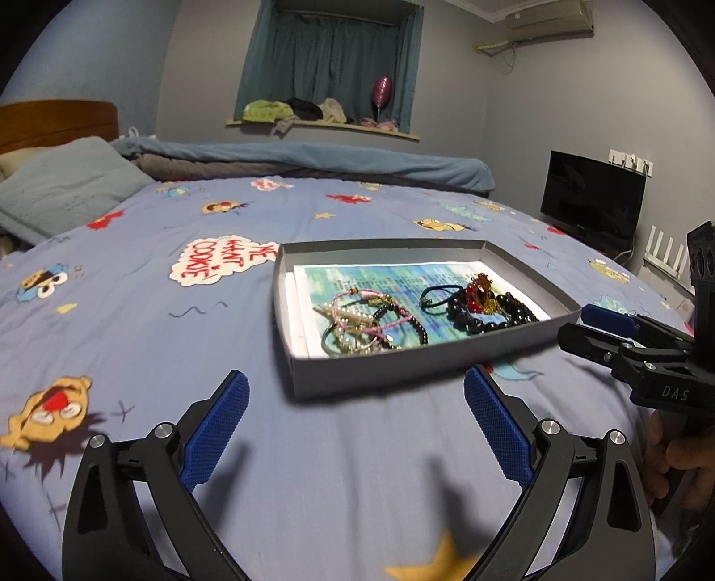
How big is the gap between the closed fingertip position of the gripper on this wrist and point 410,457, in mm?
59

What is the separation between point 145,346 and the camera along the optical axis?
0.169 m

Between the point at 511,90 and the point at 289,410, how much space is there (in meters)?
2.702

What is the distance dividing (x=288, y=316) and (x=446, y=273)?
20.9cm

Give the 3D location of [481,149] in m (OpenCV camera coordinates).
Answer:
(1.168, -1.396, 2.170)

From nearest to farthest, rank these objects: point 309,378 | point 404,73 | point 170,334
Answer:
point 309,378, point 170,334, point 404,73

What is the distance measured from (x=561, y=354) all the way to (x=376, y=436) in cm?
19.8

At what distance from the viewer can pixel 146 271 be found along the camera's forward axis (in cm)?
26.5

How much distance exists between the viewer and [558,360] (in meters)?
0.199

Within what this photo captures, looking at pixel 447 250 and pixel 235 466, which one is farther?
pixel 447 250

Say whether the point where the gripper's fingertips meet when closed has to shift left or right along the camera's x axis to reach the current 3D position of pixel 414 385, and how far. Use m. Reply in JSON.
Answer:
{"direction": "right", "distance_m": 0.038}

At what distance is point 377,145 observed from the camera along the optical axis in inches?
81.42

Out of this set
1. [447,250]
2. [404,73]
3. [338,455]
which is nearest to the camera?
[338,455]

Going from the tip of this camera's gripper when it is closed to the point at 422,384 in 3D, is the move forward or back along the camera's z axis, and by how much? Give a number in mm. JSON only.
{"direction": "forward", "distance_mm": 46}

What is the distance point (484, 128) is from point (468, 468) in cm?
282.3

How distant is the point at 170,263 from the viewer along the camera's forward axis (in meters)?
0.291

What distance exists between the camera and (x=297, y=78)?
2.033m

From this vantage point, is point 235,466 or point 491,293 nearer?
point 235,466

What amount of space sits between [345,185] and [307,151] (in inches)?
9.78

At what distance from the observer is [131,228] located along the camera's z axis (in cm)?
37.7

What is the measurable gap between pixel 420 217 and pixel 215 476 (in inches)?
24.02

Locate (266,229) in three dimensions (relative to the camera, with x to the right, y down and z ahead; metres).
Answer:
(-0.155, -0.112, 0.437)

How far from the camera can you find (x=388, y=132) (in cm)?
203.5

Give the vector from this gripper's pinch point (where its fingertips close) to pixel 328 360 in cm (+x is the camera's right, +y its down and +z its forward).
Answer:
(-1.6, 0.1, 1.7)

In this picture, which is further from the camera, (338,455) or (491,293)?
(491,293)

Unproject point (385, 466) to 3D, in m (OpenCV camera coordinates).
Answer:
(0.014, 0.089, 0.123)

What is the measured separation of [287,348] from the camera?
0.153m
